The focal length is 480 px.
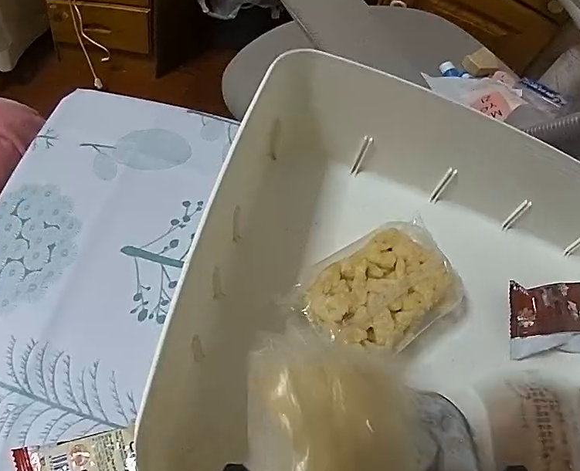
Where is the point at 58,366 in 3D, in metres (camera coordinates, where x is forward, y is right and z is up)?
(0.243, -0.136, -0.066)

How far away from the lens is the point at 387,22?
0.766 meters

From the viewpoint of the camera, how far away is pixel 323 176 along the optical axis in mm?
326

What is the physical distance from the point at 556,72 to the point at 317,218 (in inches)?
29.26

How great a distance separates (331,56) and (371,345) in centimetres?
16.4

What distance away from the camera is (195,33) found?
1.289m

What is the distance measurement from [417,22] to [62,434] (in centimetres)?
81.9

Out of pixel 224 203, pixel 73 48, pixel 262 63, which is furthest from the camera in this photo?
pixel 73 48

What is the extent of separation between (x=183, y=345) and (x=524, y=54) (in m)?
0.962

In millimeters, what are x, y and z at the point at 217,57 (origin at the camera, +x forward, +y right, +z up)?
(1306, -220, 522)

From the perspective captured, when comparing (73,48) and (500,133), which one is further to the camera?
(73,48)

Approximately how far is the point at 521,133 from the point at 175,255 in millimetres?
221

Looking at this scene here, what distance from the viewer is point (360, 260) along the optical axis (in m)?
0.266

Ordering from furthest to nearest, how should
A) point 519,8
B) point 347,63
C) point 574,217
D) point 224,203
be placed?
point 519,8 > point 574,217 > point 347,63 > point 224,203

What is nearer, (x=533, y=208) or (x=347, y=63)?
(x=347, y=63)

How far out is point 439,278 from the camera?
0.266 meters

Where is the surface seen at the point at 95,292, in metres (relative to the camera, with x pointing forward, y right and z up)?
(0.267, -0.117, -0.028)

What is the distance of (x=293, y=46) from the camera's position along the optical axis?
2.290 ft

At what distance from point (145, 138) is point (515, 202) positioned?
263mm

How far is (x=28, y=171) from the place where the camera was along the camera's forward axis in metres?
0.301

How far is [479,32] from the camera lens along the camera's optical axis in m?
0.872

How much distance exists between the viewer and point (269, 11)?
4.030 ft

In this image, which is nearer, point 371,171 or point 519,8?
point 371,171
